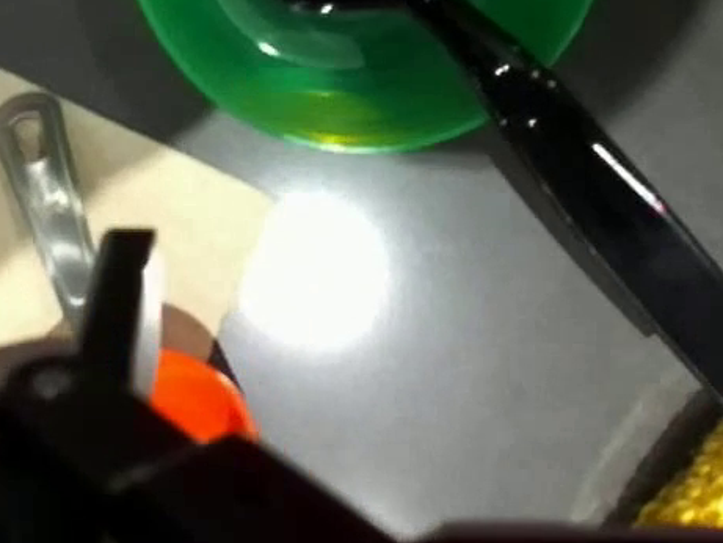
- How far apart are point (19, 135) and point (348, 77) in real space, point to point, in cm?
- ~9.5 cm
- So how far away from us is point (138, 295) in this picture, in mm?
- ~134 mm
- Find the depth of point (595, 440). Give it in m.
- ~0.366 m
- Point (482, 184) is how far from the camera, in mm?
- ~344 mm
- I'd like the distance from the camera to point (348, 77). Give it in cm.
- ~32.1 cm
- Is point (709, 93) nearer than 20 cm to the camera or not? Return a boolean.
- False
